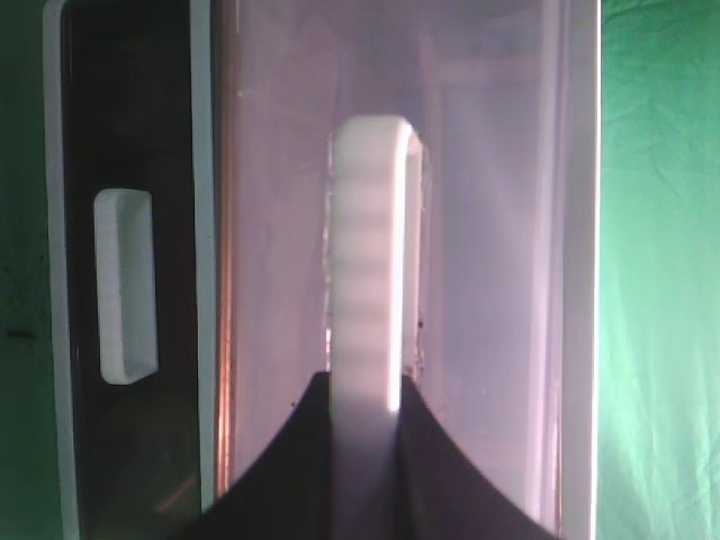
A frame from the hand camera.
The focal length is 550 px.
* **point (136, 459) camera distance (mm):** 311
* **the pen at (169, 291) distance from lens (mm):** Not visible.
